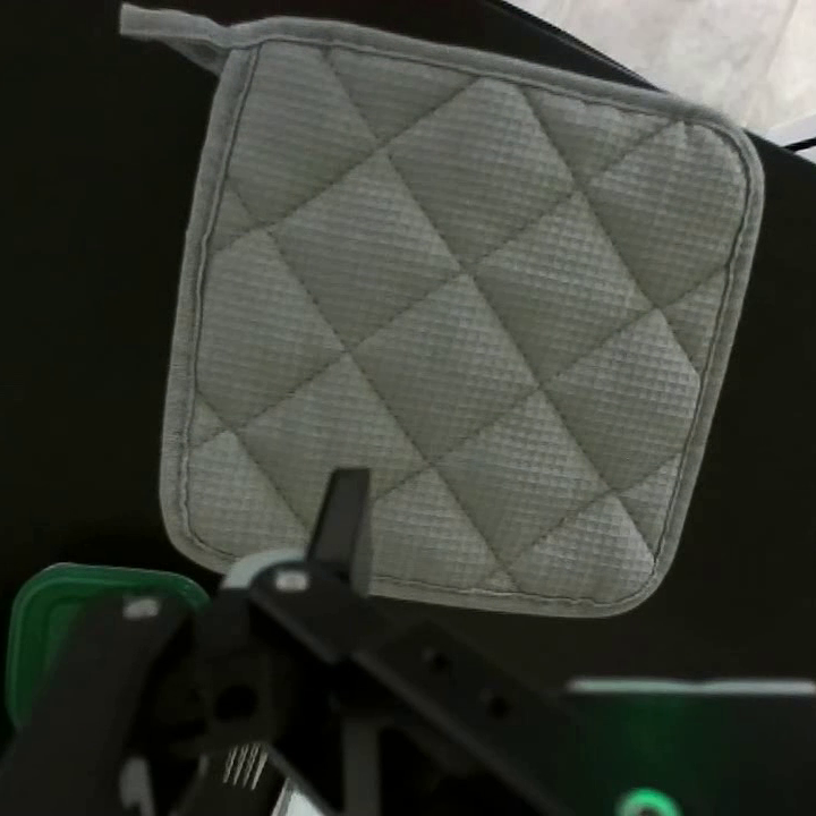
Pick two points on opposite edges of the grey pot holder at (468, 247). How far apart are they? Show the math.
Actual size ≈ 21.0 cm
Edges: (181, 281), (724, 365)
Size in the image = sqrt((724 - 181)^2 + (365 - 281)^2) = 549 px
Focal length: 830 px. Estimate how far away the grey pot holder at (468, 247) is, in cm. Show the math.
Depth = focal length * actual size / size in the image = 830 * 21.0 / 549 = 31.7 cm
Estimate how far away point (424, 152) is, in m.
0.306
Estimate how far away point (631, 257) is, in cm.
31.8
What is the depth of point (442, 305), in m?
0.314
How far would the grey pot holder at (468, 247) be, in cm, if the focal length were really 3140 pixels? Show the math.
Depth = focal length * actual size / size in the image = 3140 * 21.0 / 549 = 120.1 cm
